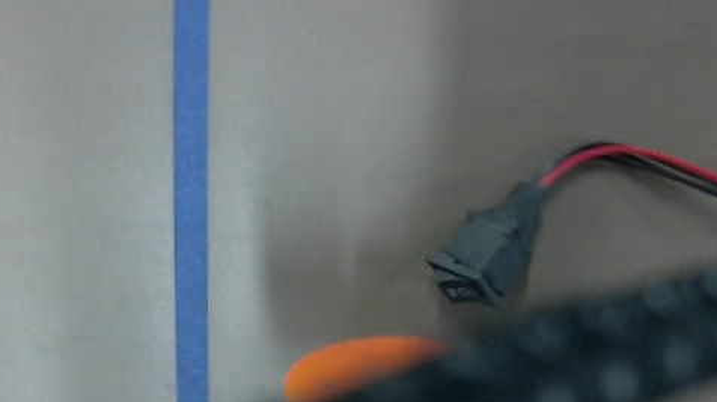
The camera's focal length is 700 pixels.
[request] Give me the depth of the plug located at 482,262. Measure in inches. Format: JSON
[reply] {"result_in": 7.4}
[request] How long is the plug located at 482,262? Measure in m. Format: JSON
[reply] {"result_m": 0.041}
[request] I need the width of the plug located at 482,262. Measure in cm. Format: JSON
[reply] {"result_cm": 2.2}
